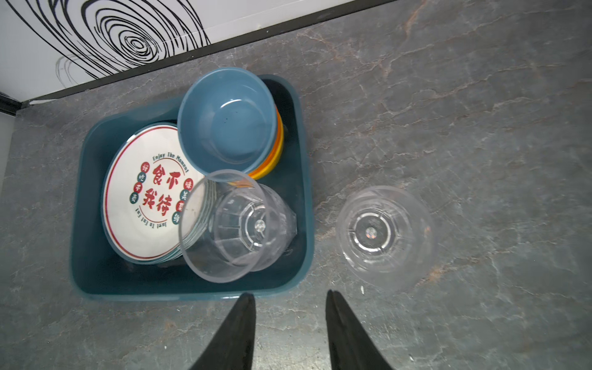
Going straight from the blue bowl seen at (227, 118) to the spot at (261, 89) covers 6.8 centimeters.
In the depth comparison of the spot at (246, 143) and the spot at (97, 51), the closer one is the spot at (246, 143).
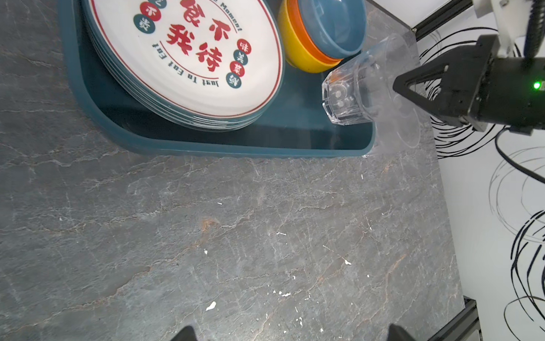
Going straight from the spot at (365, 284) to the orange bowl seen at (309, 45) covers 35.2 centimeters.
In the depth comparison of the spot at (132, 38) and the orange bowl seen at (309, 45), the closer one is the spot at (132, 38).
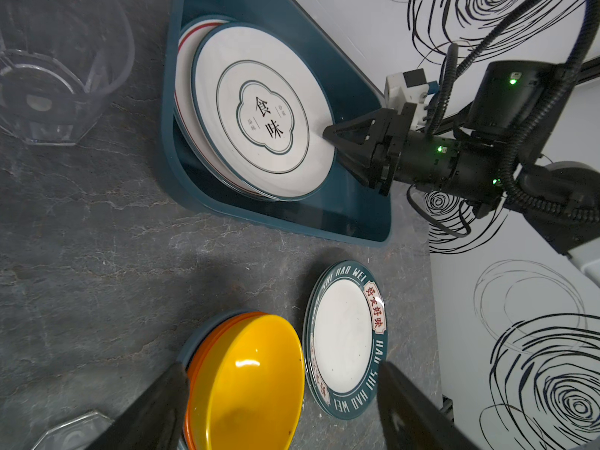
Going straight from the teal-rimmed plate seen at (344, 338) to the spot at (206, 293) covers 23.8 centimeters.
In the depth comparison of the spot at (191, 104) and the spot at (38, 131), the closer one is the spot at (38, 131).
